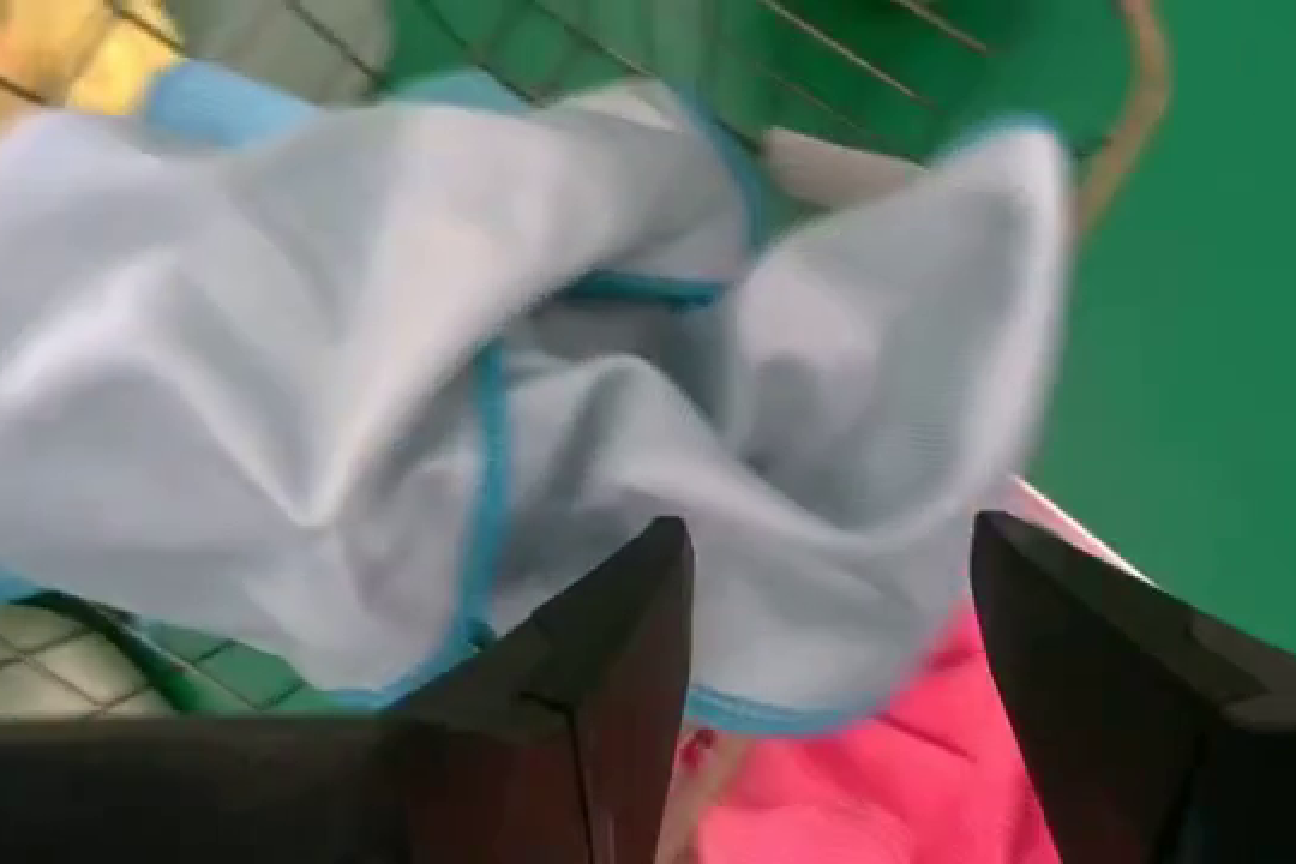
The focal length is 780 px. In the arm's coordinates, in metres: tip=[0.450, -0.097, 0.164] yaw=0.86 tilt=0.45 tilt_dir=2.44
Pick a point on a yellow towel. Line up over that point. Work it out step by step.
Yellow towel: at (75, 51)
Spot straight below the gripper: (786, 527)
Gap right in the picture ~ -0.206 m
Gap up in the picture ~ 0.137 m
Picture right, in the arm's axes = (cos(yaw), sin(yaw)) = (cos(0.86), sin(0.86)) = (0.652, 0.758)
Picture up, in the arm's axes = (-sin(yaw), cos(yaw)) = (-0.758, 0.652)
Move = gap right * picture right + gap up * picture up = -0.206 * (0.652, 0.758) + 0.137 * (-0.758, 0.652) = (-0.238, -0.067) m
Target = tip + move = (0.450, -0.097) + (-0.238, -0.067) = (0.212, -0.164) m
Length of the move = sqrt((-0.238)**2 + (-0.067)**2) = 0.247 m
Lined up already (within 0.02 m)? 0.247 >= 0.02, so no
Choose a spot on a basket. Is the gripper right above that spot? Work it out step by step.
Basket: at (843, 82)
Spot straight below the gripper: (786, 527)
Gap right in the picture ~ 0.020 m
Gap up in the picture ~ 0.157 m
Picture right, in the arm's axes = (cos(yaw), sin(yaw)) = (cos(0.86), sin(0.86)) = (0.652, 0.758)
Picture up, in the arm's axes = (-sin(yaw), cos(yaw)) = (-0.758, 0.652)
Move = gap right * picture right + gap up * picture up = 0.020 * (0.652, 0.758) + 0.157 * (-0.758, 0.652) = (-0.106, 0.118) m
Target = tip + move = (0.450, -0.097) + (-0.106, 0.118) = (0.344, 0.021) m
Length of the move = sqrt((-0.106)**2 + 0.118**2) = 0.159 m
Lined up (within 0.02 m)? 0.159 >= 0.02, so no
